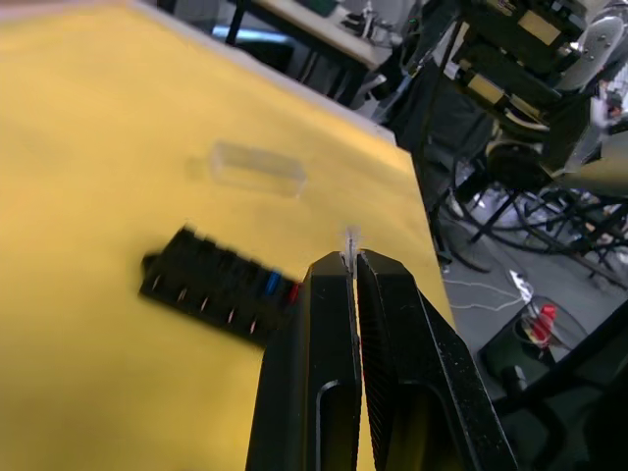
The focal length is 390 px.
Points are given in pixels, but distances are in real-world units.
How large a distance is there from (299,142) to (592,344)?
504 mm

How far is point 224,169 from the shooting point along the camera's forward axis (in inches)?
14.33

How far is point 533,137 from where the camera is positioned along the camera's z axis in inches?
12.73

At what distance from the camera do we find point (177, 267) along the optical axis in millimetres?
219

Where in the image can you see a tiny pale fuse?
(351, 235)

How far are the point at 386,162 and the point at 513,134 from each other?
0.897ft

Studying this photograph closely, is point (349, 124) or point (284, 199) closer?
point (284, 199)

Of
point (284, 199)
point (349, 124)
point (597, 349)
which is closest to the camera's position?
point (284, 199)

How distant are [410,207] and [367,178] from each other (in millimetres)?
68

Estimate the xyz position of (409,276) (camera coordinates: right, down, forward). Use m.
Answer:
(0.019, 0.008, 0.077)

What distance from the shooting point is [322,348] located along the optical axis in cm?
6.0

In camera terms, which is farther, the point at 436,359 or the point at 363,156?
the point at 363,156

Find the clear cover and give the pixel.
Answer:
(256, 166)

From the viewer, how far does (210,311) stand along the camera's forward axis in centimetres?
22.2

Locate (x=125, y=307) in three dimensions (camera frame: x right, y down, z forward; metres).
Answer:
(-0.107, 0.042, 0.217)

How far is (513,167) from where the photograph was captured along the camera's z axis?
0.36m

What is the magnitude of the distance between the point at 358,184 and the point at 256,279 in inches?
10.68

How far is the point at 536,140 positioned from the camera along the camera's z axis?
1.074 ft

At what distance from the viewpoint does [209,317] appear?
22.2 centimetres
